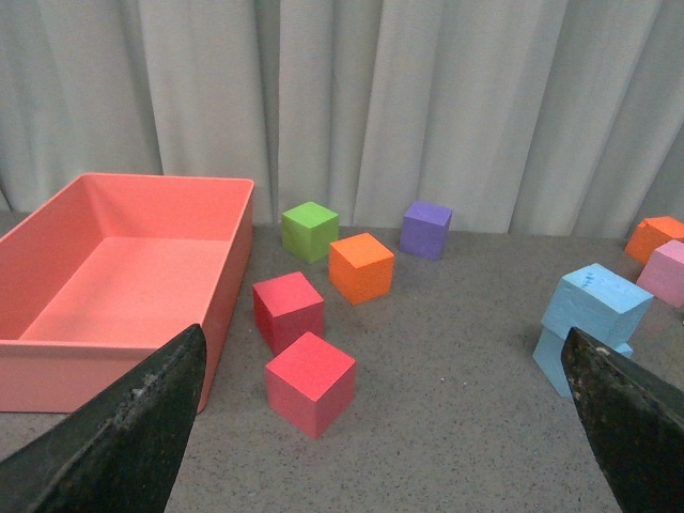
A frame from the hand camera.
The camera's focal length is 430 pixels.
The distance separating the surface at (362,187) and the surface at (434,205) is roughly 4.7 inches.
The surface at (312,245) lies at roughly 23.8 inches from the camera.
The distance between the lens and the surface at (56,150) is 26.0 inches.
